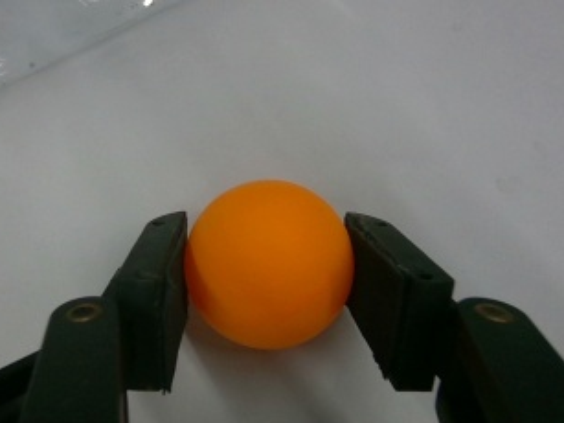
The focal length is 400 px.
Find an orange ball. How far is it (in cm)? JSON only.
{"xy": [269, 262], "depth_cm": 7.3}
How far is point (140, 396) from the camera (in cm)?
10.2
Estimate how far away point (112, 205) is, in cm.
11.9
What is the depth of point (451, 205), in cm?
12.4
